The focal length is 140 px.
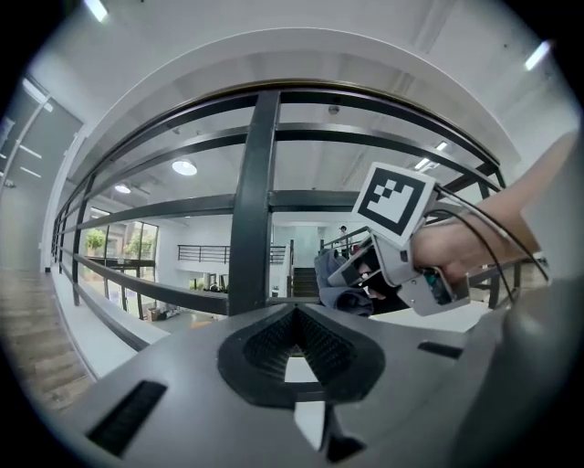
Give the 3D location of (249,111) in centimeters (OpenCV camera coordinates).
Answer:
(-106.0, -295.7, 251.8)

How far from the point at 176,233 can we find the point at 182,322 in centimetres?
475.7

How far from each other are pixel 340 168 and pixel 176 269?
31.703ft

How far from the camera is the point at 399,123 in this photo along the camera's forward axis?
7.584 feet

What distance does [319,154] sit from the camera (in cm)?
408.9

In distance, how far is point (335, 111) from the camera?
6.082 feet

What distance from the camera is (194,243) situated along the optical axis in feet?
22.222

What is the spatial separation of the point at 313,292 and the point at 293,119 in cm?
553.0

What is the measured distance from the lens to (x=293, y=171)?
5.104m

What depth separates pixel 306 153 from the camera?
4.069 m

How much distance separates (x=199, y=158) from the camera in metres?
3.753

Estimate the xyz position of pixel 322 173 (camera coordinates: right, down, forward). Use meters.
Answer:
(1.128, -2.530, 5.216)

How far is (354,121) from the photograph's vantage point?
2693 millimetres

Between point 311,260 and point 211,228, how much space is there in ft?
19.642
